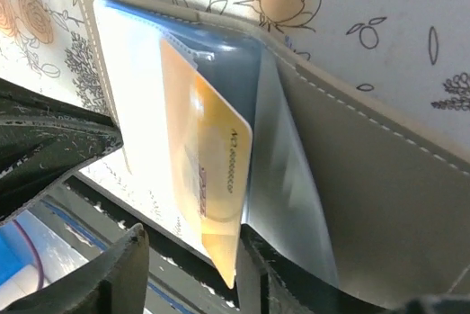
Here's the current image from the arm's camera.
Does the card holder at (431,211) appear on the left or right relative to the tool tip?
Easy: right.
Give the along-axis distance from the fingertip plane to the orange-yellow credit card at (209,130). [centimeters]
1.3 cm along the approach axis.
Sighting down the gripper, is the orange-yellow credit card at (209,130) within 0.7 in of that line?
No
